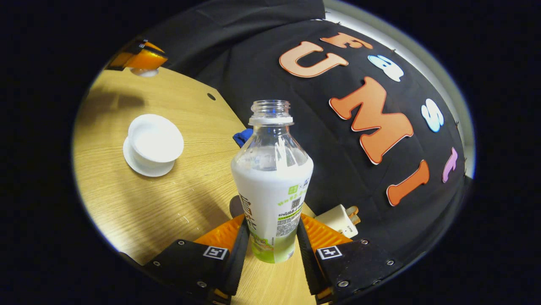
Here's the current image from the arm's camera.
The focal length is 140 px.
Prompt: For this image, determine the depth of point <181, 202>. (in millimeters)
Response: About 134 millimeters

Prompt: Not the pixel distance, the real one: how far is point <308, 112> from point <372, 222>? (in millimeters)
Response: About 543 millimeters

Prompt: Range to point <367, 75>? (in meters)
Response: About 0.32 meters

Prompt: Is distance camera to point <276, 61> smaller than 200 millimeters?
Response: No

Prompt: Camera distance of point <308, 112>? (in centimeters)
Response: About 40 centimeters

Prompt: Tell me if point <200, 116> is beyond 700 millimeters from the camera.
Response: No

